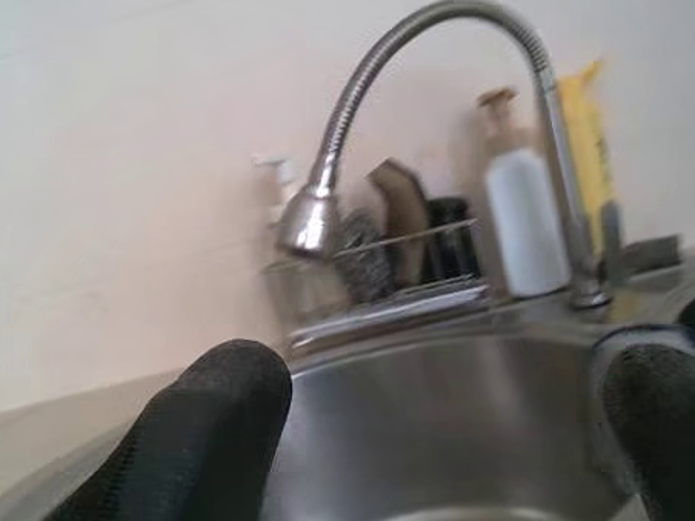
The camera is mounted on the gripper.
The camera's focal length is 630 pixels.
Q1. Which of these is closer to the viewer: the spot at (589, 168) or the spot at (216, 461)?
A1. the spot at (216, 461)

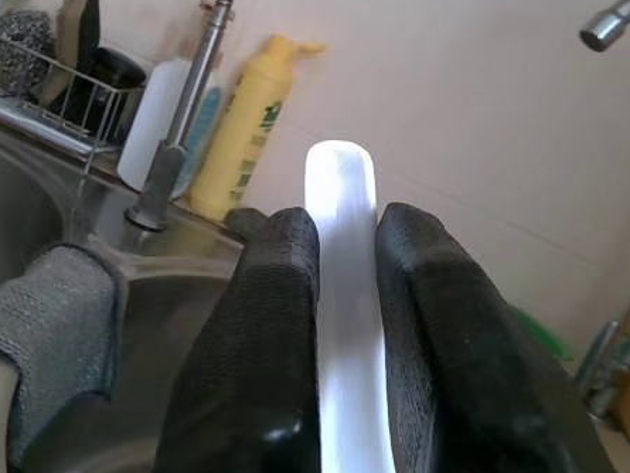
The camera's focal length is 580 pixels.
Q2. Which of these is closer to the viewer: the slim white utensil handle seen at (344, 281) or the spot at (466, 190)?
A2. the slim white utensil handle seen at (344, 281)

